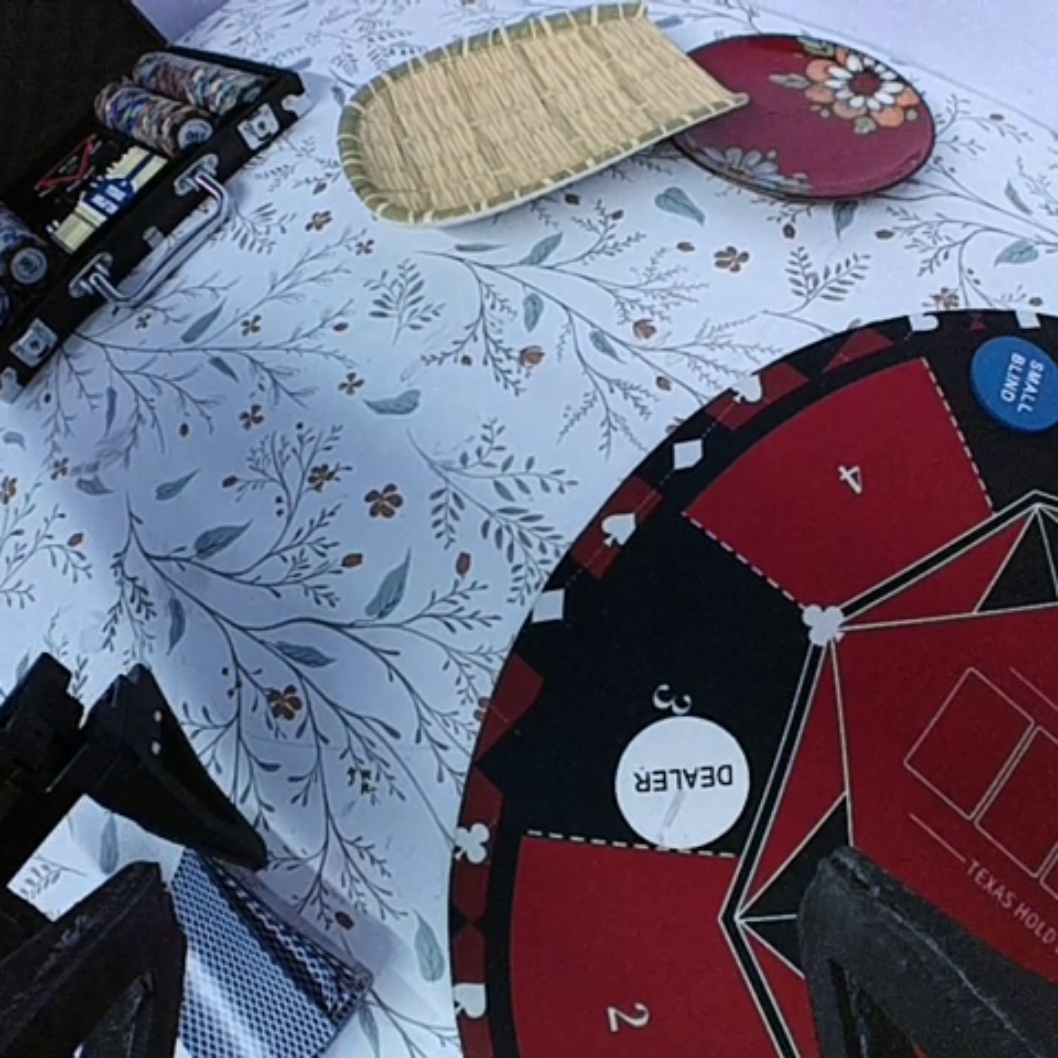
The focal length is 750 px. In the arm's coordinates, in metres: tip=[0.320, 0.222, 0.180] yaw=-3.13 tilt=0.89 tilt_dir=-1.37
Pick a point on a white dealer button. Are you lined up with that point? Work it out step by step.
White dealer button: at (682, 783)
Where the gripper would land if lowered straight down: (600, 868)
Gap right in the picture ≈ 0.030 m
Gap up in the picture ≈ 0.028 m
Picture right, in the arm's axes = (cos(yaw), sin(yaw)) = (cos(-3.13), sin(-3.13)) = (-1.000, -0.012)
Picture up, in the arm's axes = (-sin(yaw), cos(yaw)) = (0.012, -1.000)
Move = gap right × picture right + gap up × picture up = 0.030 × (-1.000, -0.012) + 0.028 × (0.012, -1.000) = (-0.030, -0.028) m
Target = tip + move = (0.320, 0.222) + (-0.030, -0.028) = (0.290, 0.194) m
Length of the move = √((-0.030)² + (-0.028)²) = 0.041 m
Lined up (within 0.02 m)? 0.041 ≥ 0.02, so no
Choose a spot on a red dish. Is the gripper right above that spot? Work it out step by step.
Red dish: at (805, 115)
Where the gripper would land if lowered straight down: (600, 868)
Gap right in the picture ≈ 0.153 m
Gap up in the picture ≈ 0.360 m
Picture right, in the arm's axes = (cos(yaw), sin(yaw)) = (cos(-3.13), sin(-3.13)) = (-1.000, -0.012)
Picture up, in the arm's axes = (-sin(yaw), cos(yaw)) = (0.012, -1.000)
Move = gap right × picture right + gap up × picture up = 0.153 × (-1.000, -0.012) + 0.360 × (0.012, -1.000) = (-0.149, -0.362) m
Target = tip + move = (0.320, 0.222) + (-0.149, -0.362) = (0.171, -0.140) m
Length of the move = √((-0.149)² + (-0.362)²) = 0.391 m
Lined up (within 0.02 m)? 0.391 ≥ 0.02, so no
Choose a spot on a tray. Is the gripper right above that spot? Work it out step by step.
Tray: at (525, 106)
Where the gripper would land if lowered straight down: (600, 868)
Gap right in the picture ≈ -0.005 m
Gap up in the picture ≈ 0.397 m
Picture right, in the arm's axes = (cos(yaw), sin(yaw)) = (cos(-3.13), sin(-3.13)) = (-1.000, -0.012)
Picture up, in the arm's axes = (-sin(yaw), cos(yaw)) = (0.012, -1.000)
Move = gap right × picture right + gap up × picture up = -0.005 × (-1.000, -0.012) + 0.397 × (0.012, -1.000) = (0.010, -0.397) m
Target = tip + move = (0.320, 0.222) + (0.010, -0.397) = (0.330, -0.175) m
Length of the move = √(0.010² + (-0.397)²) = 0.397 m
Lined up (within 0.02 m)? 0.397 ≥ 0.02, so no
